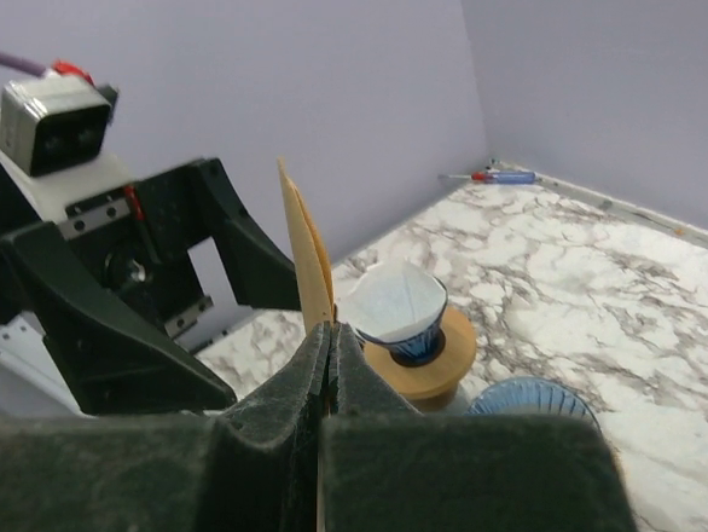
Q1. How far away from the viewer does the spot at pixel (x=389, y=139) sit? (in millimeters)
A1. ~905 mm.

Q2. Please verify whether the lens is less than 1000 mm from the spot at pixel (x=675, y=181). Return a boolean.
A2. True

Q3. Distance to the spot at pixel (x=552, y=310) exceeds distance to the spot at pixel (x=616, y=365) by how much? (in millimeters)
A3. ~94 mm.

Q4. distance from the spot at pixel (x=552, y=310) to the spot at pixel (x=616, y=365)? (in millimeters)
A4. ~117 mm.

